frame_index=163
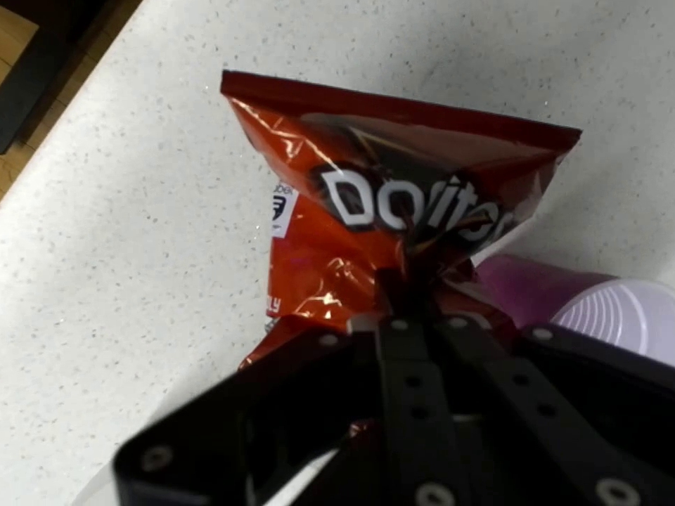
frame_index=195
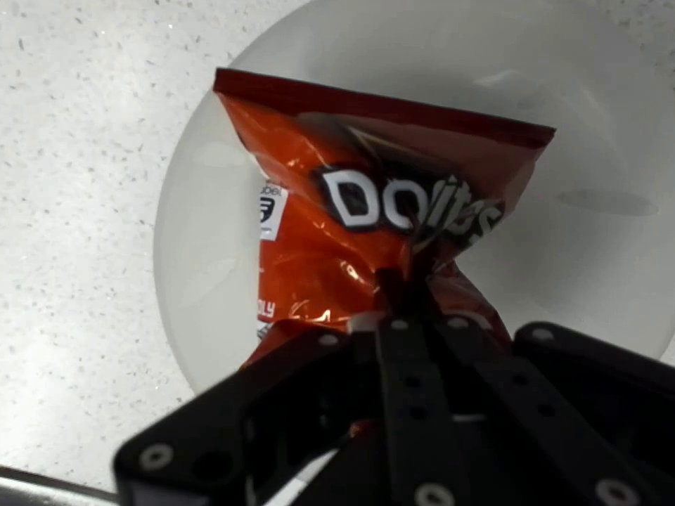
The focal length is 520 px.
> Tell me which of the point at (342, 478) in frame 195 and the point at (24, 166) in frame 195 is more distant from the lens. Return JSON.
{"estimate": "point at (24, 166) in frame 195"}
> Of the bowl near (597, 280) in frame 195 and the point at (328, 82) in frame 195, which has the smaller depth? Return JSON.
{"estimate": "point at (328, 82) in frame 195"}
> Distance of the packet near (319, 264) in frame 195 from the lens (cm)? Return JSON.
{"estimate_cm": 15.7}
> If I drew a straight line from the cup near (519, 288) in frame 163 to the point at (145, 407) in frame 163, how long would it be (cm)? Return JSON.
{"estimate_cm": 24.6}
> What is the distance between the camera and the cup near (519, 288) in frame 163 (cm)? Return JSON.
{"estimate_cm": 29.8}
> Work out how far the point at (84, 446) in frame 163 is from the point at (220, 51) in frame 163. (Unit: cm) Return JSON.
{"estimate_cm": 26.7}
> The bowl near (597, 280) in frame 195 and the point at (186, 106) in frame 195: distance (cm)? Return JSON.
{"estimate_cm": 22.4}
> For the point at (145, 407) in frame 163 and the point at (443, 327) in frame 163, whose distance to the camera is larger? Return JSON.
{"estimate": "point at (145, 407) in frame 163"}
